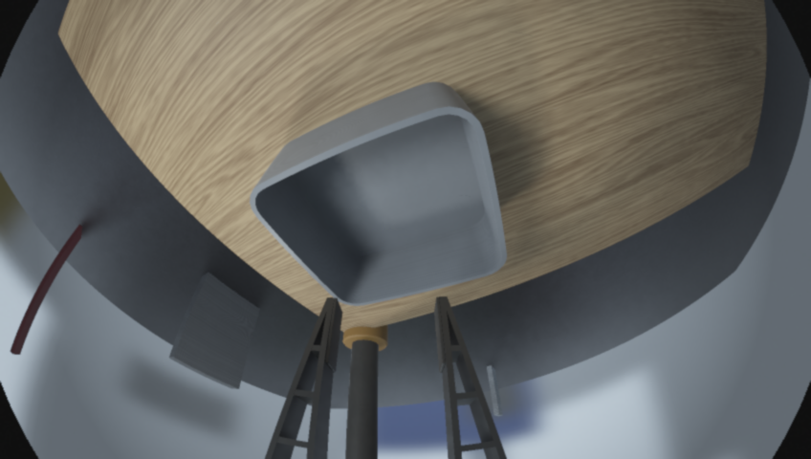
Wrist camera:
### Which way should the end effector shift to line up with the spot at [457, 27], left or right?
right

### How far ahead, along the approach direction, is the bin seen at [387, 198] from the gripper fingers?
0.152 meters

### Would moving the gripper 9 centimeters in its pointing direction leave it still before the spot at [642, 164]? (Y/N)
Y

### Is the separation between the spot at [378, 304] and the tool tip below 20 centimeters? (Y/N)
N

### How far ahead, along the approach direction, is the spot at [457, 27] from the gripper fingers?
0.155 meters

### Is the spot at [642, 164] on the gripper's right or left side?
right

